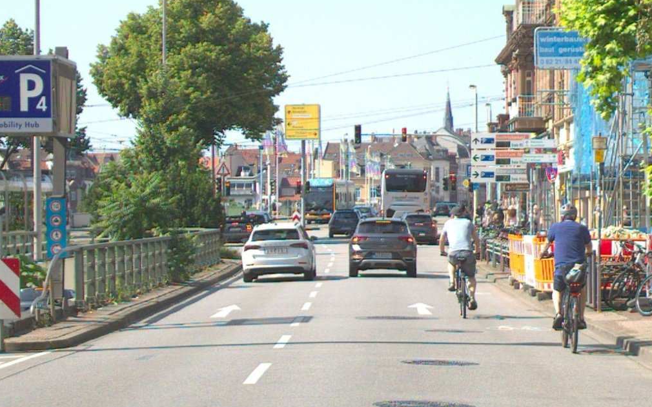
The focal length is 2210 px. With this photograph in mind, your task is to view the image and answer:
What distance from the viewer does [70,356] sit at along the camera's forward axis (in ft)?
84.7

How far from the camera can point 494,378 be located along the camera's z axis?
21.2 metres

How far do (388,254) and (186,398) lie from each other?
37.5 metres

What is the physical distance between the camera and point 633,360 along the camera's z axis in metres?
24.8

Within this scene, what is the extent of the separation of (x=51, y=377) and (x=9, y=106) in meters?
11.6

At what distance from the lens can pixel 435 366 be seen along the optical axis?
22847 mm

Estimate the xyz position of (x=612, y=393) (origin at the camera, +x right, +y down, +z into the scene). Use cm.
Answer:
(263, 173, 2019)

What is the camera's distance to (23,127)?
109ft

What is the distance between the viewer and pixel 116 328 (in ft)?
103

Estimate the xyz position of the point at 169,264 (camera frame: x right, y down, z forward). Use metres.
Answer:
(-3.25, 1.27, 46.08)

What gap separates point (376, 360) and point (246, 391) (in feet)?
13.3

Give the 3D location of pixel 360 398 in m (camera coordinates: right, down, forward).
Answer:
(0.30, 1.66, 18.83)

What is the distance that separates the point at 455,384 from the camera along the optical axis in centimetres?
2063

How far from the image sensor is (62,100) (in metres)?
33.2

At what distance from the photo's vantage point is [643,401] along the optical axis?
19.2 metres
